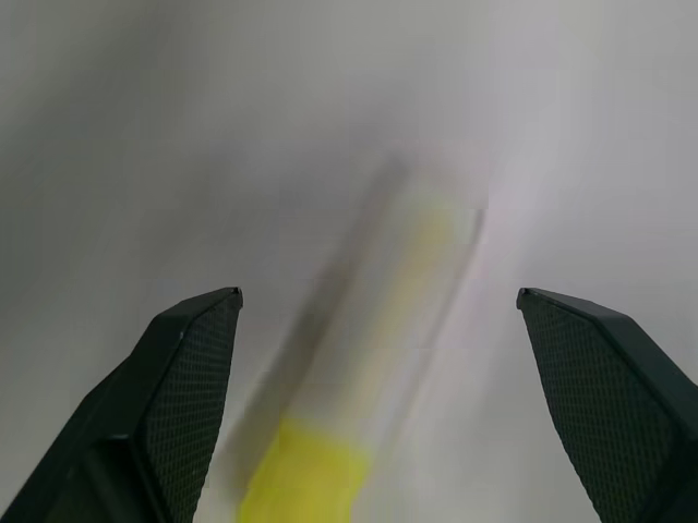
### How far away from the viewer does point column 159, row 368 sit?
about 2.5 inches

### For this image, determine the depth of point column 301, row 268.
about 4.9 inches

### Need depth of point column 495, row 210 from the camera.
about 5.2 inches

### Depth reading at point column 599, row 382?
about 2.8 inches

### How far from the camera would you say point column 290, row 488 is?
about 4.3 inches

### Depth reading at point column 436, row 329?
about 4.8 inches

